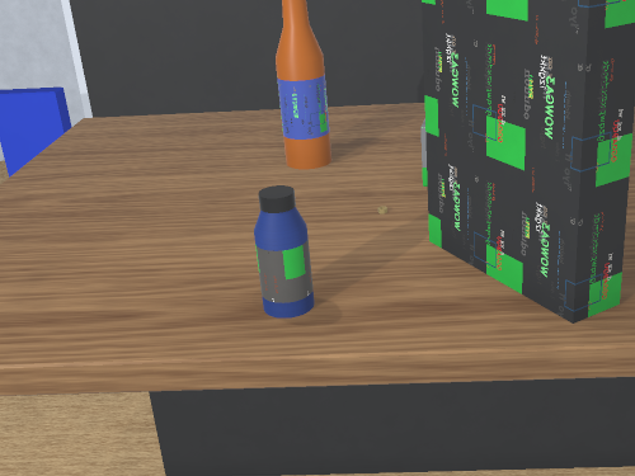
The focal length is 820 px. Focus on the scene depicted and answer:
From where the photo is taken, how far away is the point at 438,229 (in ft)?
2.636

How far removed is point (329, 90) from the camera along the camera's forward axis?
1.381m

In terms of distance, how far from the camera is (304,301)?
71.0cm

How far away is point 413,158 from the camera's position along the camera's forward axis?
106.4 cm

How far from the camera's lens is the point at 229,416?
1.683 metres

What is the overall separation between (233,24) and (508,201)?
79.1cm

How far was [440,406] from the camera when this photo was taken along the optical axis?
1.628m

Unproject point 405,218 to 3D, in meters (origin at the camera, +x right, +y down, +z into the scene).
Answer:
(0.095, -0.021, 0.884)

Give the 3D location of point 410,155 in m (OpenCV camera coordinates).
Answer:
(0.123, -0.109, 1.074)

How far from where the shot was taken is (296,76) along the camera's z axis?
39.67 inches

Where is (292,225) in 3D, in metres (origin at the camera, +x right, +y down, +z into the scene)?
(-0.020, -0.011, 0.683)

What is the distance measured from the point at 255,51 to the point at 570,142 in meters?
0.849

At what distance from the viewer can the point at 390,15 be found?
4.330 ft

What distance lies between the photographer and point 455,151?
743mm
